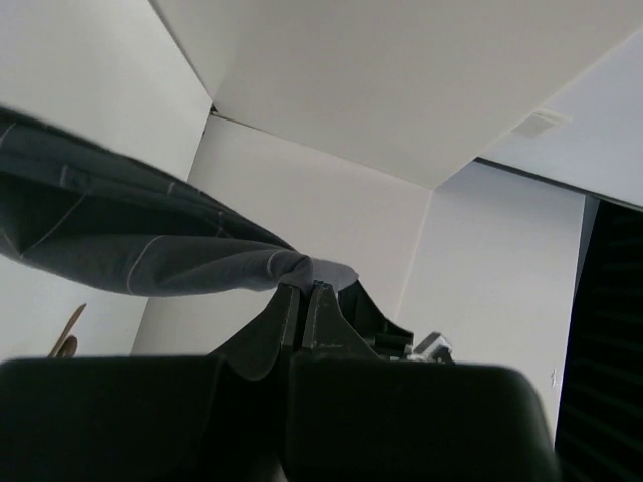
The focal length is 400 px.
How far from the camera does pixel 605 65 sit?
0.450m

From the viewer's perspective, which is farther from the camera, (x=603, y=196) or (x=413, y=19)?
(x=603, y=196)

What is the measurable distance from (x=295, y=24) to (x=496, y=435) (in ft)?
1.801

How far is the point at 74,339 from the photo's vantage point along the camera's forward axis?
2.047 ft

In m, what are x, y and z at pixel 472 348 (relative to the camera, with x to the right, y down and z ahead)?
(0.353, 0.244, 0.919)

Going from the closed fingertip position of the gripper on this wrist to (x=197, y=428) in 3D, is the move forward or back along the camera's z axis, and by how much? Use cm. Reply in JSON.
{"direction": "back", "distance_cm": 10.9}

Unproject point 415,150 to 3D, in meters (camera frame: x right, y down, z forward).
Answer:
(0.181, -0.183, 0.761)

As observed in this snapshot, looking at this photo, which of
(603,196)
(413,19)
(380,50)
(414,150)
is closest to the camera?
(413,19)

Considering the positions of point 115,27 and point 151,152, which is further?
point 151,152

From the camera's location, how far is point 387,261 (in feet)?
3.091

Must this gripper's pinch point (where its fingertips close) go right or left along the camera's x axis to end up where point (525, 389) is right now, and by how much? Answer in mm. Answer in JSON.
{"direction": "right", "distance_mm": 23}

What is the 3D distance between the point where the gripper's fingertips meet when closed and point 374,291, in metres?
0.804

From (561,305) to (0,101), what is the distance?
1.066 m

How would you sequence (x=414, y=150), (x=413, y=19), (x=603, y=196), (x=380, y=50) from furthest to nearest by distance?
(x=603, y=196) > (x=414, y=150) > (x=380, y=50) > (x=413, y=19)

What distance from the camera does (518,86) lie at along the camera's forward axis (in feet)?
1.533

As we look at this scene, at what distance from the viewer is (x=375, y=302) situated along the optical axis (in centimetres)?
93.4

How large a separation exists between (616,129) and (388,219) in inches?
18.81

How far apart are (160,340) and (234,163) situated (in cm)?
45.9

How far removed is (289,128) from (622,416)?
8.126 ft

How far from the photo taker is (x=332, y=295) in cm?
12.5

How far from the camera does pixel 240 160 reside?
965 millimetres

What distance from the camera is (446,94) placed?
537 millimetres

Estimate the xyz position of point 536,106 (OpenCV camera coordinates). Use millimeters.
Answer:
(274, -176, 500)

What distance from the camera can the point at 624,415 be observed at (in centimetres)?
216.1

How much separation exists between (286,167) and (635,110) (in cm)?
67.1

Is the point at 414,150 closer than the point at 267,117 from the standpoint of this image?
Yes

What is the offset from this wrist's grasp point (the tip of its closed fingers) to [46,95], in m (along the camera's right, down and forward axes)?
(-0.297, -0.181, 0.281)
